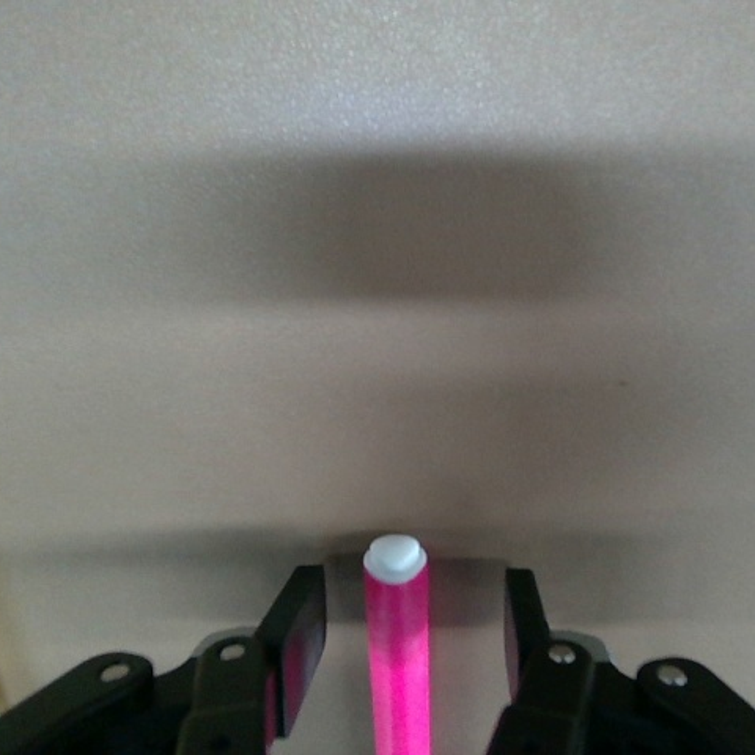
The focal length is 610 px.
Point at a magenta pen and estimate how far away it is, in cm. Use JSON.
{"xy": [395, 662], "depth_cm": 14.9}
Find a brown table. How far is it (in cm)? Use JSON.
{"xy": [581, 236], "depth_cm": 12.9}
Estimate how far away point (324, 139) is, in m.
0.122
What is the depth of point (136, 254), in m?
0.129
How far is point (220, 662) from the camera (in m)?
0.112
